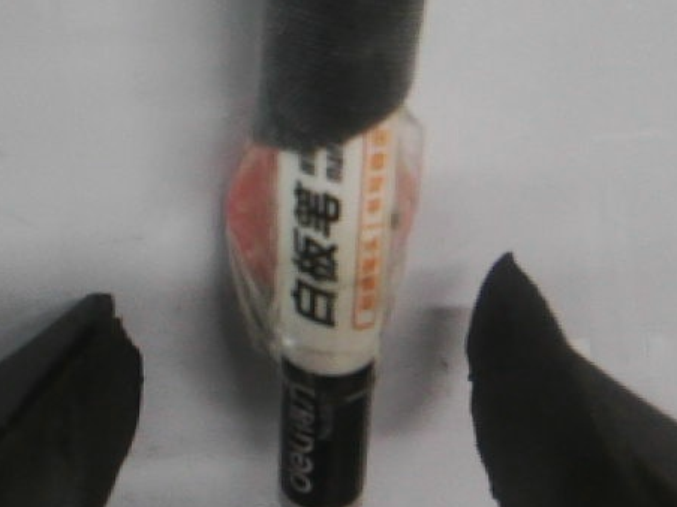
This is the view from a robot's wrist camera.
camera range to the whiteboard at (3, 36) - 0.103 m
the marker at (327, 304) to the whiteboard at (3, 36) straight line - 0.060 m
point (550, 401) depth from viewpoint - 0.097 m
